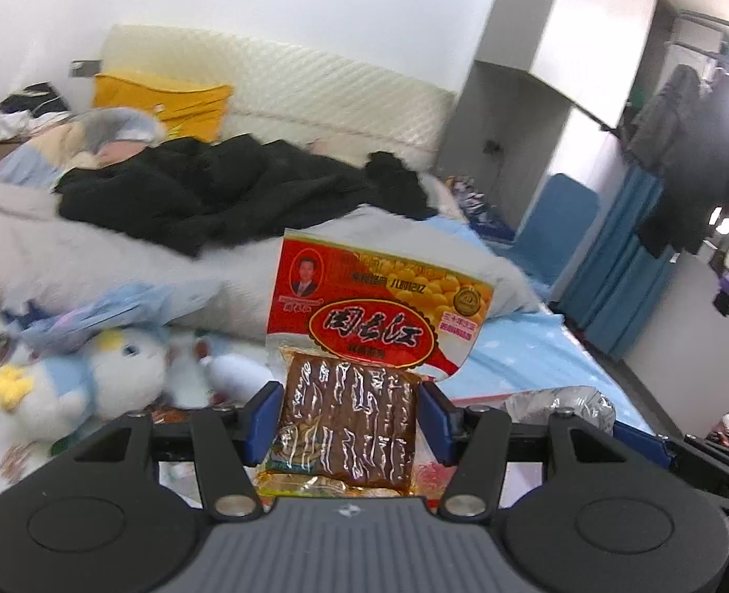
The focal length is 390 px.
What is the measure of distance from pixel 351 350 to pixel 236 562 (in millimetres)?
119

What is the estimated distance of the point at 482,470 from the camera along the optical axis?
0.071m

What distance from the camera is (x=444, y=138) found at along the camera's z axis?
2026 mm

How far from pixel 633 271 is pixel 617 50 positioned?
131.2 centimetres

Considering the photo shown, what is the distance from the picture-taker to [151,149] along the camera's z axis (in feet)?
2.344

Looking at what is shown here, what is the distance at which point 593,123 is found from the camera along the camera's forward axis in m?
1.703

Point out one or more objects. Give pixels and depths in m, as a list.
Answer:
- red packet (367, 358): 0.163 m
- bed (534, 347): 0.928 m

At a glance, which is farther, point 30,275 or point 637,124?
point 637,124

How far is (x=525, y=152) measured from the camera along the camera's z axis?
6.351 feet

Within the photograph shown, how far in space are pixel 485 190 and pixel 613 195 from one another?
881 millimetres

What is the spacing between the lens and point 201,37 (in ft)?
4.489

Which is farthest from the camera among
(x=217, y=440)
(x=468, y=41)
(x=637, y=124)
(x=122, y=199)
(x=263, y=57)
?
(x=468, y=41)

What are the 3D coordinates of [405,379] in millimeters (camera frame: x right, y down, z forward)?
(16, 32, 148)

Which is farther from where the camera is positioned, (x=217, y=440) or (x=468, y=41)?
(x=468, y=41)

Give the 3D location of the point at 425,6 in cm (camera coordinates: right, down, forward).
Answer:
(33.0, -150.8, 159.7)

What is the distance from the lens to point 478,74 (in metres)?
1.832

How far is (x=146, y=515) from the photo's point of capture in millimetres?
50

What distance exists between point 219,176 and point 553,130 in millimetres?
1733
